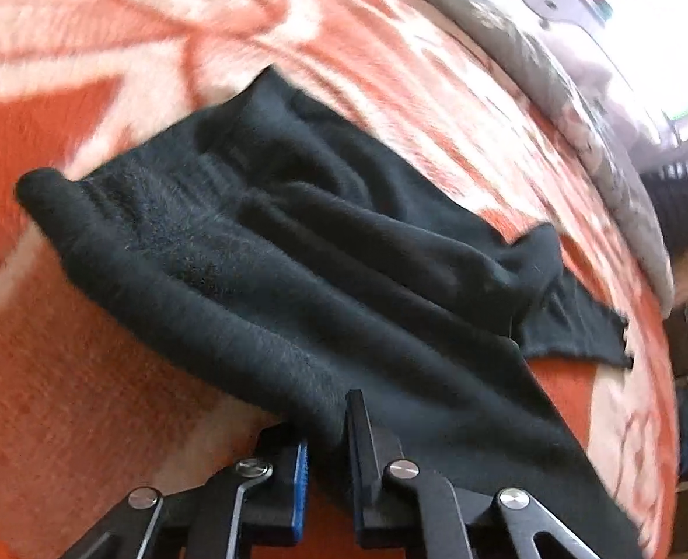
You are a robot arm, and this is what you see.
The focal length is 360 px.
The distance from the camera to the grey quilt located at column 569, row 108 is 805 mm.
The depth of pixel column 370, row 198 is 252 mm.
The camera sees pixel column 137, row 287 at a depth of 105 mm.
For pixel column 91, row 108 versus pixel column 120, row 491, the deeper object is pixel column 91, row 108.
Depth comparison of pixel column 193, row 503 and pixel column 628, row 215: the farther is pixel column 628, row 215.
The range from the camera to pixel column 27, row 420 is 100 mm.
